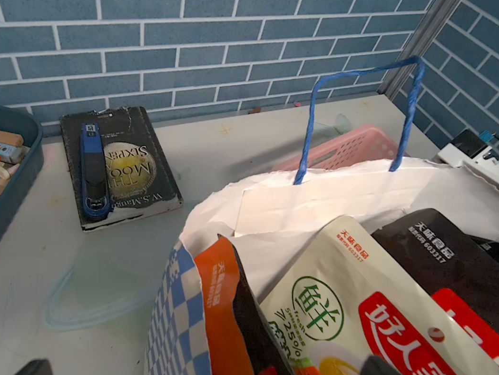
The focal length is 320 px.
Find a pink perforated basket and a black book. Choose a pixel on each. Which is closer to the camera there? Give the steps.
Pink perforated basket: pixel (365, 144), depth ≈ 58.5 cm
Black book: pixel (140, 177), depth ≈ 49.4 cm
Comparison: 49.4 < 58.5
Answer: black book
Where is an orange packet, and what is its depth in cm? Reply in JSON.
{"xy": [216, 263], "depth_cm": 18.0}
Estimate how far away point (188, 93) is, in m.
0.612
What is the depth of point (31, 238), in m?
0.430
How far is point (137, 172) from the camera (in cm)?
50.0
